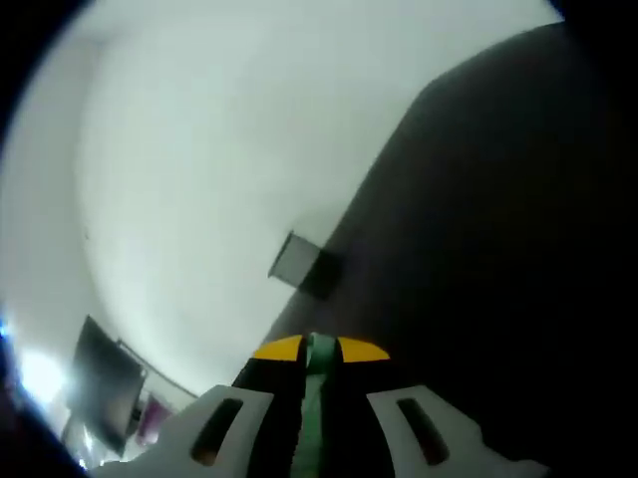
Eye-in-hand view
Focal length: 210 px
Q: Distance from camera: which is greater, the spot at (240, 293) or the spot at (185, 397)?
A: the spot at (185, 397)
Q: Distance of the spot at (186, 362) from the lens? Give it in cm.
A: roughly 126.3 centimeters
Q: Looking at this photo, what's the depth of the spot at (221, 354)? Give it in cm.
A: roughly 105.4 centimeters
